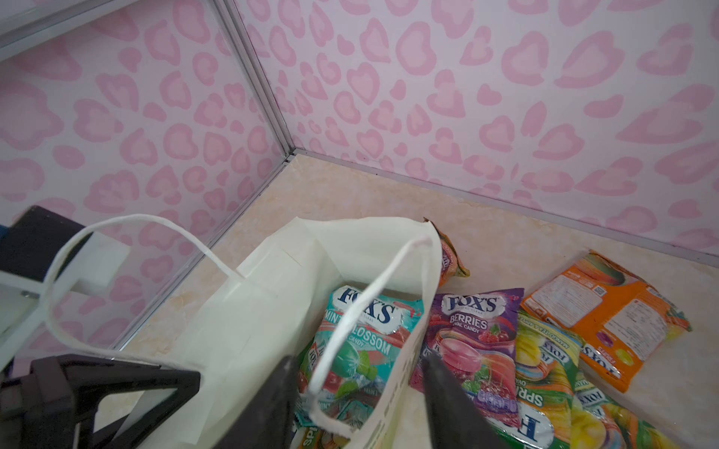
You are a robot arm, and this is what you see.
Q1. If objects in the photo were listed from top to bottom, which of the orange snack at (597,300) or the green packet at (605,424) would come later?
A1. the green packet

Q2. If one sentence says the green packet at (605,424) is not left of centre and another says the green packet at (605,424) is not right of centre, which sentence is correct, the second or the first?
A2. the first

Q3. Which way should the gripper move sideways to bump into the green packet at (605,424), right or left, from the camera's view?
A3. right

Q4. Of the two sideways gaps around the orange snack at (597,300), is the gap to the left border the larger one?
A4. yes

